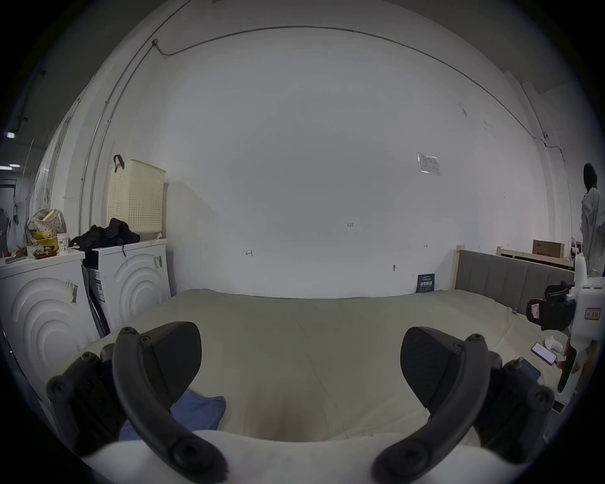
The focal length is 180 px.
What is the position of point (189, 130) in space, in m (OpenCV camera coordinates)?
(-0.901, -0.895, 1.053)

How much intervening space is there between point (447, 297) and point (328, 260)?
2.944 feet

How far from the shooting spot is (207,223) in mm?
1107

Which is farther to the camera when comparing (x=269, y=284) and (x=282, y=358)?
(x=269, y=284)

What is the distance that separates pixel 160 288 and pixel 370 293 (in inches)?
55.52

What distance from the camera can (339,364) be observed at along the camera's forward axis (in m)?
0.475

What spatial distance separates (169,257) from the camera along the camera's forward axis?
1126 mm

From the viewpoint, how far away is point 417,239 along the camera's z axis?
111.7cm

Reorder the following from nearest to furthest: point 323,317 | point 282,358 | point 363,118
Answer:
point 282,358 < point 323,317 < point 363,118

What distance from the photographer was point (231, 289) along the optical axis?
113.8cm

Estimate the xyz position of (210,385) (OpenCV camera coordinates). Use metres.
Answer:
(-0.252, 0.390, 0.342)

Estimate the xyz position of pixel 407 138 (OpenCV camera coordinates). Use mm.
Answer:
(787, -788, 1050)

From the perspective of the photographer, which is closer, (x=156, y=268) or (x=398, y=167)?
(x=156, y=268)

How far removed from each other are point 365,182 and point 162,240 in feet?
4.600

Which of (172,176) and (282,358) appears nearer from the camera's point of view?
(282,358)

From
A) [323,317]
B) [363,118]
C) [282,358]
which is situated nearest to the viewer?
[282,358]

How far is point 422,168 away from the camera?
3.527 feet

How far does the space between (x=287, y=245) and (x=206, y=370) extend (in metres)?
0.831

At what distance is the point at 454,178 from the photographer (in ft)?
3.529

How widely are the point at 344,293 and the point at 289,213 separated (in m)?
0.630

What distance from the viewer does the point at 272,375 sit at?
0.423 metres

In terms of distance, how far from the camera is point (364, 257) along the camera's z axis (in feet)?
3.682

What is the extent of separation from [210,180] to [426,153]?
5.328ft
